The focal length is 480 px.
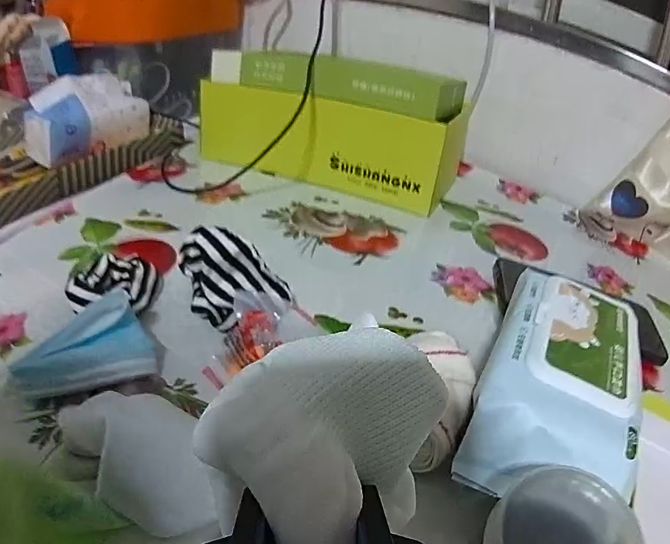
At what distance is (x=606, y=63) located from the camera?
456mm

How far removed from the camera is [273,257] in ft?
1.21

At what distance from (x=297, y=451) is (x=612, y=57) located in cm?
56.8

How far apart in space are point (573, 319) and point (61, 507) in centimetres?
27.6

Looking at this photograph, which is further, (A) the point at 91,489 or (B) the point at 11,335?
(B) the point at 11,335

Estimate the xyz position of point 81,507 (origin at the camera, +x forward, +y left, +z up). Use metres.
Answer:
(0.176, 0.117, -0.102)

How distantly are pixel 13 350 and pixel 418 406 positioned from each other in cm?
27.3

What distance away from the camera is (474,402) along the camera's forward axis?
20.9 cm

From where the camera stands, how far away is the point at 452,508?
206 mm

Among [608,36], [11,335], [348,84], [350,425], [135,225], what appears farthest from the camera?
[608,36]

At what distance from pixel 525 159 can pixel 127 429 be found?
54.3cm

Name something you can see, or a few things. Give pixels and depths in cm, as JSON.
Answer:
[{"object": "tablecloth", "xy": [540, 215], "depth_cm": 52.2}, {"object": "yellow-green box", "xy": [330, 145], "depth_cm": 46.3}, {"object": "white sock", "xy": [330, 409], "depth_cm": 10.5}, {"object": "round grey lid", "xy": [567, 542], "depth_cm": 14.3}]

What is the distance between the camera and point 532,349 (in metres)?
0.22

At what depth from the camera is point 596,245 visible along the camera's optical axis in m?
0.49

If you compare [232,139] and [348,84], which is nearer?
[348,84]

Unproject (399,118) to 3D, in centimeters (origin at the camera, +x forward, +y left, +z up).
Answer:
(42.0, -5.8, 14.2)

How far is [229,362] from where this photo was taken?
0.24m

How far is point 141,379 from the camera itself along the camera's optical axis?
252mm
